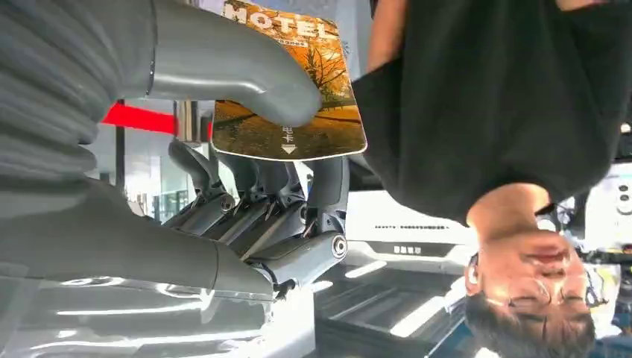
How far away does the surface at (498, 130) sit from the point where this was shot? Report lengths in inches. 20.4in.
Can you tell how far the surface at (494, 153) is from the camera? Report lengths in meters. 0.525m.
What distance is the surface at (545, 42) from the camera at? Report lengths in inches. 19.1in.
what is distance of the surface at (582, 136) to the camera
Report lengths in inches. 19.7in.
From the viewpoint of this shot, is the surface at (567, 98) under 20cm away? No.
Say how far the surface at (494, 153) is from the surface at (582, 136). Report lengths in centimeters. 13.0cm.
